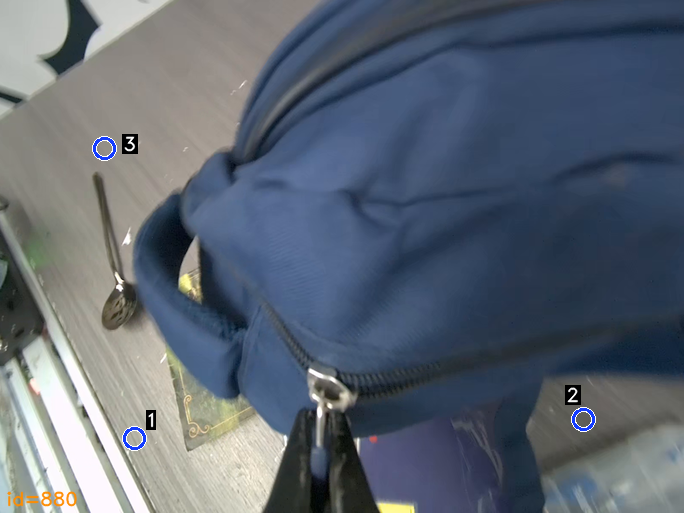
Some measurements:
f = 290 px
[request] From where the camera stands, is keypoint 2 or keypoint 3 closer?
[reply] keypoint 2
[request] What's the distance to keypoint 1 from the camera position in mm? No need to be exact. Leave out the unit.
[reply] 248
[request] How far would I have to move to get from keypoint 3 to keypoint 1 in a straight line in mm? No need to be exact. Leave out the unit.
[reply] 345
